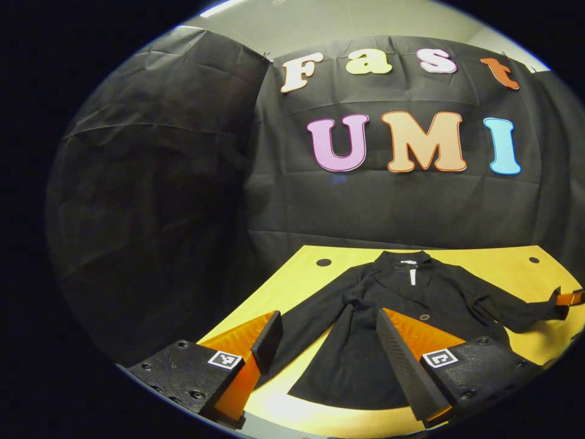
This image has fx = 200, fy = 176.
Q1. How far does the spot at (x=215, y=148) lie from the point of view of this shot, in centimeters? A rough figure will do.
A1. about 75 centimeters

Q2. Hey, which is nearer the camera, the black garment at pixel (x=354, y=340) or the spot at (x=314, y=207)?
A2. the black garment at pixel (x=354, y=340)

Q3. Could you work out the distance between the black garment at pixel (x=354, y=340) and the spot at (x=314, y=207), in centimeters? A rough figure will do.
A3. about 73 centimeters

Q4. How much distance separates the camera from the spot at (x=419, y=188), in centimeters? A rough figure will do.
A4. about 64 centimeters

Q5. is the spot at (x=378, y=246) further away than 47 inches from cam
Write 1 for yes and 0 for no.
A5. 0

